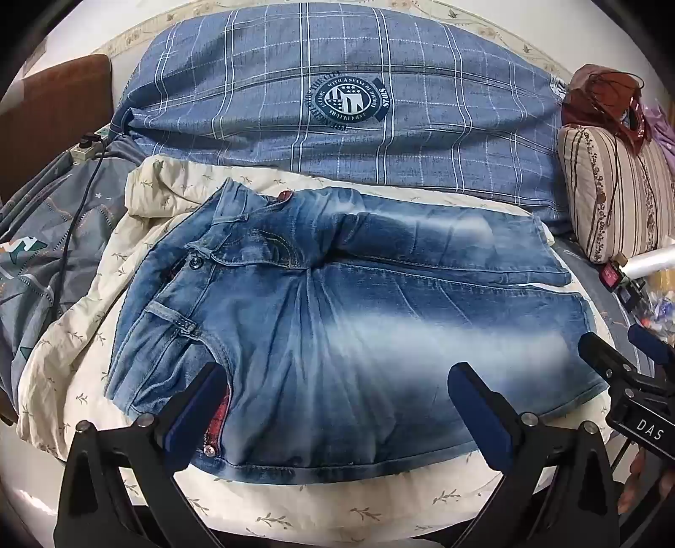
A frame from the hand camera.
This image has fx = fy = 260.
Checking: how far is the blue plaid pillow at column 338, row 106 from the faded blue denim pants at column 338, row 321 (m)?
0.382 metres
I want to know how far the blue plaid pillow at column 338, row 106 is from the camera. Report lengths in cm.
37.7 centimetres
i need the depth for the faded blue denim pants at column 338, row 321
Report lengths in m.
0.233 metres
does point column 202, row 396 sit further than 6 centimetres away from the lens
Yes
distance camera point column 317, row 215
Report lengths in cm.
25.2 centimetres
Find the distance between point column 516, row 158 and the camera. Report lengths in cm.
41.6 centimetres
